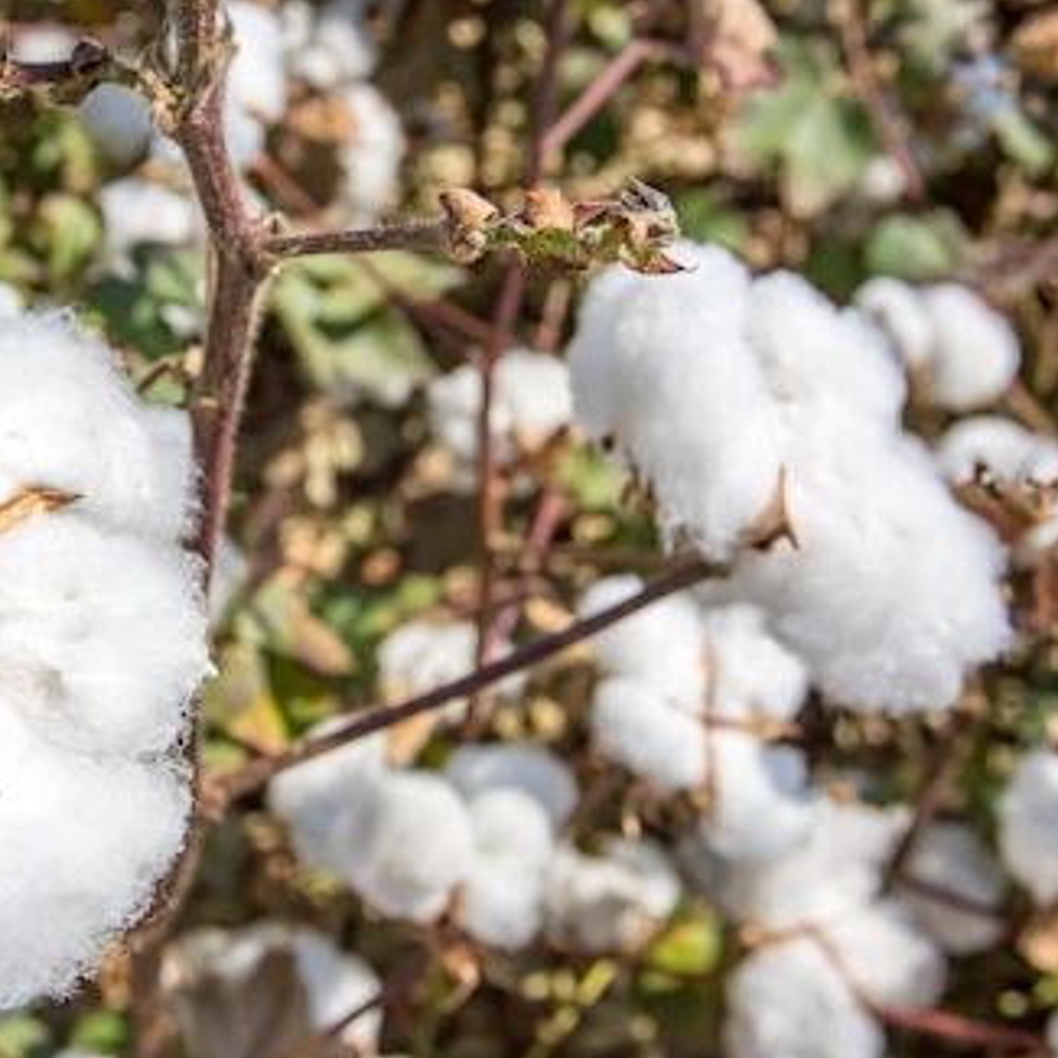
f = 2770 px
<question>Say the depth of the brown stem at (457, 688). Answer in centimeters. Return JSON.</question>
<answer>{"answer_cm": 35.4}</answer>
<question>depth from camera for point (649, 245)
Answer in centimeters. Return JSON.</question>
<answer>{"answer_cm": 25.8}</answer>
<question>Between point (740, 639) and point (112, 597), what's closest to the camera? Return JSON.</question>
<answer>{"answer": "point (112, 597)"}</answer>
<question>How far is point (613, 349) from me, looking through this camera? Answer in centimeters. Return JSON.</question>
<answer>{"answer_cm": 35.6}</answer>
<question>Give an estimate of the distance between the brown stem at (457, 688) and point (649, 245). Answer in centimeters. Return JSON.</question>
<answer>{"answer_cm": 10.9}</answer>
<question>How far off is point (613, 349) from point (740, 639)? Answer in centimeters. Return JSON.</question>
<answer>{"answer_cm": 7.6}</answer>
